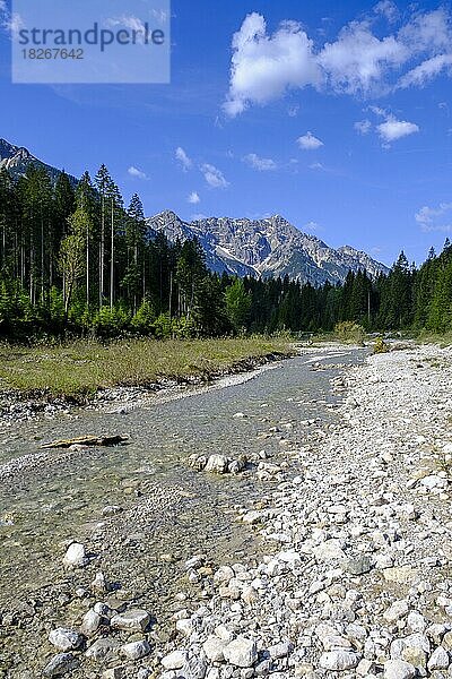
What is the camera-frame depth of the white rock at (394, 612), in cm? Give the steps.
Edges: (384, 619), (408, 603)
True size across the line of sight ≈ 24.7 cm
Apparent size = √((408 − 384)² + (619 − 603)²) = 29 px
Focal length ≈ 480 px
Depth = focal length × true size ÷ apparent size = 480 × 24.7 ÷ 29 = 408.8 cm
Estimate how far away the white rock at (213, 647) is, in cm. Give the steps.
Edges: (212, 635), (212, 662)
True size across the line of sight ≈ 21.1 cm
Apparent size = 662 − 635 = 27 px
Depth = focal length × true size ÷ apparent size = 480 × 21.1 ÷ 27 = 375.1 cm
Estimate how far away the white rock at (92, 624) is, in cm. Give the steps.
Edges: (90, 609), (90, 635)
True size across the line of sight ≈ 23.7 cm
Apparent size = 635 − 609 = 26 px
Depth = focal length × true size ÷ apparent size = 480 × 23.7 ÷ 26 = 437.5 cm
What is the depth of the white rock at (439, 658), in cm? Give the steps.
Edges: (439, 646), (439, 669)
True size across the line of sight ≈ 16.9 cm
Apparent size = 669 − 646 = 23 px
Depth = focal length × true size ÷ apparent size = 480 × 16.9 ÷ 23 = 352.7 cm
